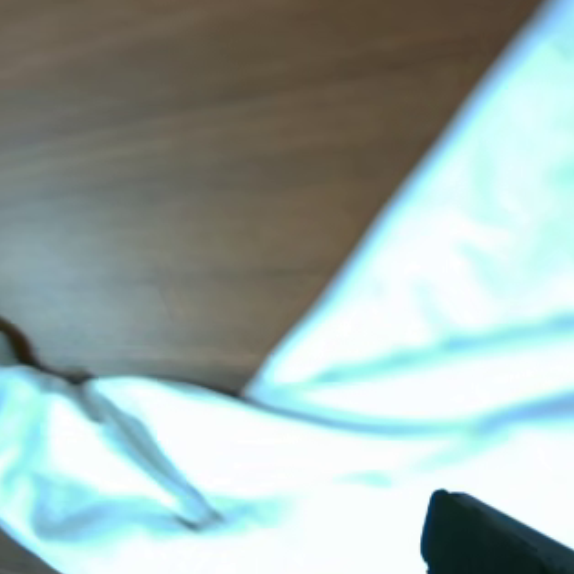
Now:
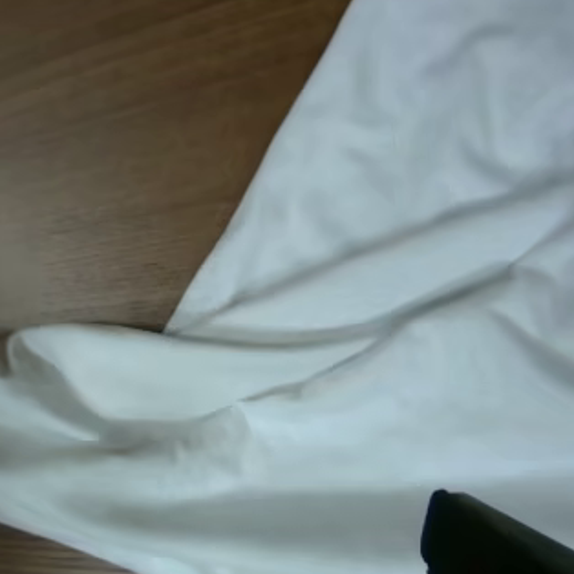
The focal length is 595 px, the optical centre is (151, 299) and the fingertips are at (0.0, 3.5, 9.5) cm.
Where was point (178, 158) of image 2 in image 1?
[275, 225]
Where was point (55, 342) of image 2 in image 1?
[139, 396]
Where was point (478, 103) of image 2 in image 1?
out of view
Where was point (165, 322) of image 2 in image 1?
[243, 387]
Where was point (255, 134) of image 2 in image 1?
[357, 212]
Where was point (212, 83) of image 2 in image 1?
[321, 155]
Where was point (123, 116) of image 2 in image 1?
[228, 176]
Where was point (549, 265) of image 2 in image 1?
out of view
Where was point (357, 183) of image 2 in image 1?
[464, 277]
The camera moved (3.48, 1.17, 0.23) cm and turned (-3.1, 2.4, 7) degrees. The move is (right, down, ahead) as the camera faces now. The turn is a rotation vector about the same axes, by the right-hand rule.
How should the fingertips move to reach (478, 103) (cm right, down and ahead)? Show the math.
Match in image 1: out of view, so can't triangulate
Depth ≈ 25.4 cm
Right of the camera ≈ 14.1 cm
Down from the camera ≈ -8.5 cm
From the fingertips = (right, down, depth) − fingertips = (14.1, -8.5, 25.4) − (0.0, 3.5, 9.5) = (14.1, -12.0, 15.9) cm
If I closed now, would that point be between the fingertips? no
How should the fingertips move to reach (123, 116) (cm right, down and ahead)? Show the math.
Match in image 1: (228, 176)
Lens distortion: small
Without the rotation = (228, 176) rotated by (3.1, -2.4, -7) degrees = (186, 136)
Disparity in x = 186 − 123 = 63 px
Pixels from centre = 186 − 151 = 35 px
Depth = (focal length × move right − pixels from centre × move ahead) / disparity = (595 × 3.48 − 35 × 0.23) / 63 = (2070.6 − 8.05) / 63 = 2062.55 / 63 = 32.7 cm
Right of the camera = (x − centre x) × depth / focal length = (123 − 151) × 32.7 / 595 = -1.5 cm
Down from the camera = (y − centre y) × depth / focal length = (116 − 299) × 32.7 / 595 = -10.1 cm
From the fingertips = (right, down, depth) − fingertips = (-1.5, -10.1, 32.7) − (0.0, 3.5, 9.5) = (-1.5, -13.6, 23.2) cm
If I closed now, would that point be between the fingertips? no
